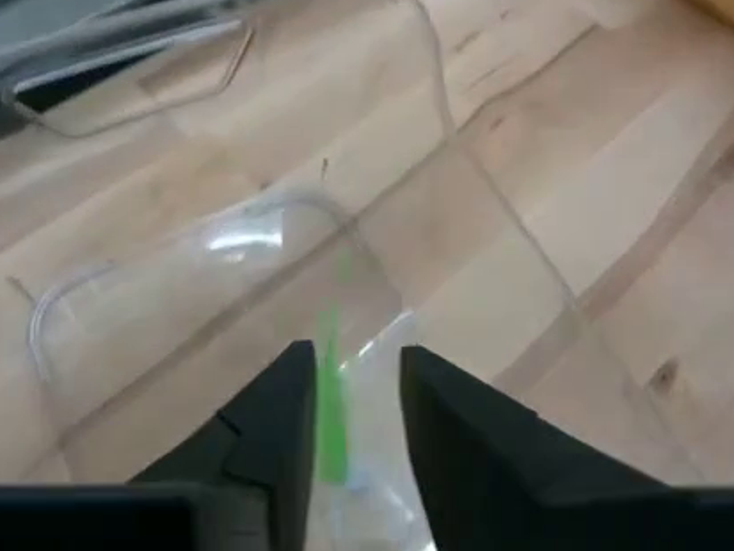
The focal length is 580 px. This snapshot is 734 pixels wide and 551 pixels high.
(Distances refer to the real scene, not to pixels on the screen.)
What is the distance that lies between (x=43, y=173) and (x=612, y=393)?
0.273 m

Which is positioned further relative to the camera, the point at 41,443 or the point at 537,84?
the point at 537,84

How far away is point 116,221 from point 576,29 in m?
0.282

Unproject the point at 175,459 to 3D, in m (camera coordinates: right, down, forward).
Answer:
(-0.021, 0.021, 0.062)

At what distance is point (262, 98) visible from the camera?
0.954ft

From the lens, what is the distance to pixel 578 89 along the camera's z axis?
32.9cm

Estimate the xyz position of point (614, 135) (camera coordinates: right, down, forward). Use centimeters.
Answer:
(13.0, -7.4, 31.8)

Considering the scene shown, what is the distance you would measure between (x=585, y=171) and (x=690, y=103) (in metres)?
0.086

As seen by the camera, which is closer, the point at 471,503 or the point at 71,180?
the point at 471,503

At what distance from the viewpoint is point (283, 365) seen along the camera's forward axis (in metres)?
0.094

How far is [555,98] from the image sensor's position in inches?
12.70

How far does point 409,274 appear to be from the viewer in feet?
0.867

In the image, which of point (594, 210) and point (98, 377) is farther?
point (594, 210)

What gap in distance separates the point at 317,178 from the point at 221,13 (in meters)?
0.115

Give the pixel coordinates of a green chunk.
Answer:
(329, 413)

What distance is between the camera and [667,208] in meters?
0.304

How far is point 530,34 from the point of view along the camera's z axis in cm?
34.1

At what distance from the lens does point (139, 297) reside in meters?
0.238
